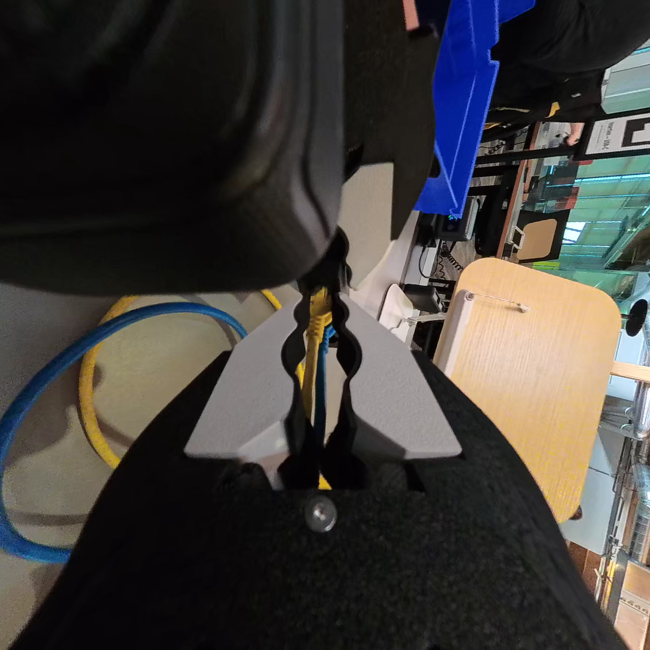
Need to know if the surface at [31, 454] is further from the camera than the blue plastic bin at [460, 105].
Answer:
No.
